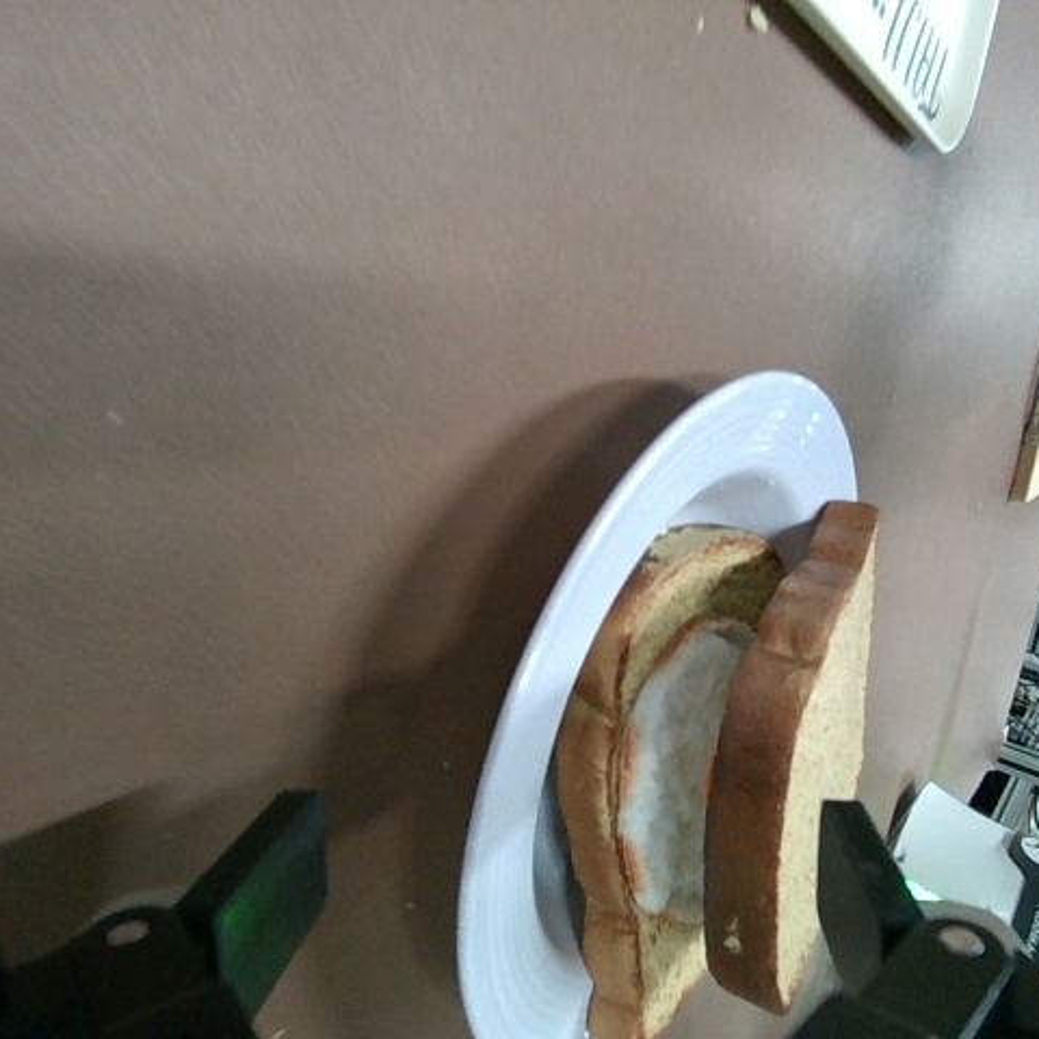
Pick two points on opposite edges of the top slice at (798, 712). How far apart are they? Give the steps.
Physical size ≈ 15.9 cm
Endpoints: (740, 993), (842, 500)
Size in pixels = √((842 − 740)² + (993 − 500)²) = 503 px
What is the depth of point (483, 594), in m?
0.21
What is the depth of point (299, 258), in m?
0.14
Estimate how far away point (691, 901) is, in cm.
24.4
